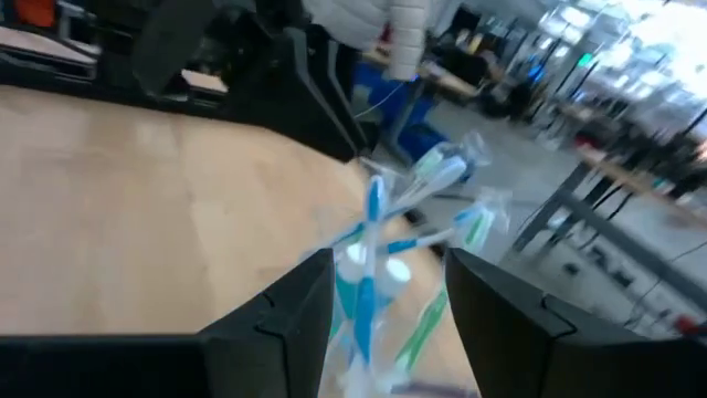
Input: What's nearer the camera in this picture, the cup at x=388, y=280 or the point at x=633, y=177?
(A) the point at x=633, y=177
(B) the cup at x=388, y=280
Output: B
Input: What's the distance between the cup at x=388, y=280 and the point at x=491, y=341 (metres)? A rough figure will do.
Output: 0.2 m
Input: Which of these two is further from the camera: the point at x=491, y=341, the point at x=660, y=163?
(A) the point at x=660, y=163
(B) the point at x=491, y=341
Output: A
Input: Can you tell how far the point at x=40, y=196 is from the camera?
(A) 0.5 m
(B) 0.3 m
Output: B
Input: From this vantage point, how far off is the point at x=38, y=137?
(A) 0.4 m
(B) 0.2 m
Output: A
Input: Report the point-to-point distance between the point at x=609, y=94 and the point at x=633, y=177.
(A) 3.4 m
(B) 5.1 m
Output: A
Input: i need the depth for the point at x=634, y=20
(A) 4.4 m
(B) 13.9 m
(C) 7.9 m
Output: A
